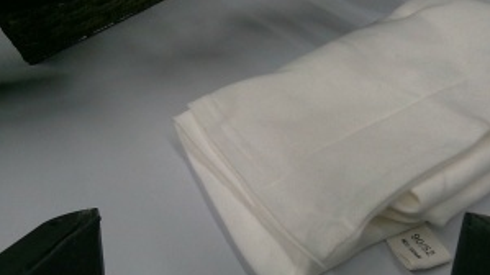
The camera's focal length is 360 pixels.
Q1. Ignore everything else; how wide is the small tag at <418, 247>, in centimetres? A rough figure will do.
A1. 2 centimetres.

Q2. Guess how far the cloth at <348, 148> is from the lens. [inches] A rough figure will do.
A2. 7 inches.

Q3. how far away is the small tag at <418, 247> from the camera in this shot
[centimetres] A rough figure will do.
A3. 16 centimetres.

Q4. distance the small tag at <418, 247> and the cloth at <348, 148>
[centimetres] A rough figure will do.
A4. 6 centimetres.

